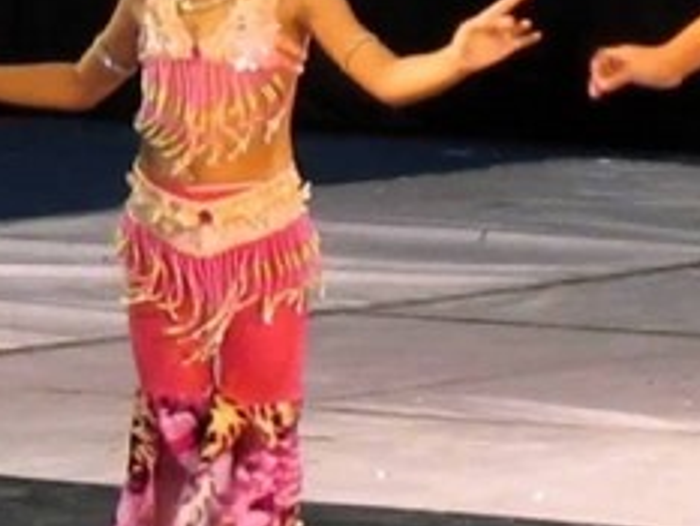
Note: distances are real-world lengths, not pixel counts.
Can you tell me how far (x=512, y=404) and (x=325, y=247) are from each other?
12.7ft

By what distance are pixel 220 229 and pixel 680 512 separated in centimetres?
238

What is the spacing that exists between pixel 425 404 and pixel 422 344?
1.30 metres

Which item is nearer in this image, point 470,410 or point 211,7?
point 211,7

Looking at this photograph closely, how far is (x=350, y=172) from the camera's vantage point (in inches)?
753

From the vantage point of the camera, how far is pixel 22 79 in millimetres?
8845

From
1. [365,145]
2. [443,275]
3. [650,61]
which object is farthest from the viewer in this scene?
[365,145]

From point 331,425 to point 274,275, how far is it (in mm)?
3672

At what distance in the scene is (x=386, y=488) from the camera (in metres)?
11.1

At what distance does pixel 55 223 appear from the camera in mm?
17000

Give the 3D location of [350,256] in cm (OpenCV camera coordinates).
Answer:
(0, -2, 1607)

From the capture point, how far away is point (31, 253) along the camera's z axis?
16.0 metres

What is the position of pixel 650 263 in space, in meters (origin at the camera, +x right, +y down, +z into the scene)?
(0.77, 0.00, 15.97)

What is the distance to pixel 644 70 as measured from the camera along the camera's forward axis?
8.00 m

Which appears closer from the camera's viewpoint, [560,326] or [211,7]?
[211,7]

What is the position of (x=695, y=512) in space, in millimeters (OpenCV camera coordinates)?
(594, 428, 10726)

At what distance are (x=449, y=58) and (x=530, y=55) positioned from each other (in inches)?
481

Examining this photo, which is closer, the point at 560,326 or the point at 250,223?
the point at 250,223

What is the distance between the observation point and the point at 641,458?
1155 centimetres

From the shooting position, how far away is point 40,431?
12026mm

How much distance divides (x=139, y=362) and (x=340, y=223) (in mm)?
8429

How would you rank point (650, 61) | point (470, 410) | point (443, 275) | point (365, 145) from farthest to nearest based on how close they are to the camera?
1. point (365, 145)
2. point (443, 275)
3. point (470, 410)
4. point (650, 61)

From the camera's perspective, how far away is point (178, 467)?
8578 millimetres
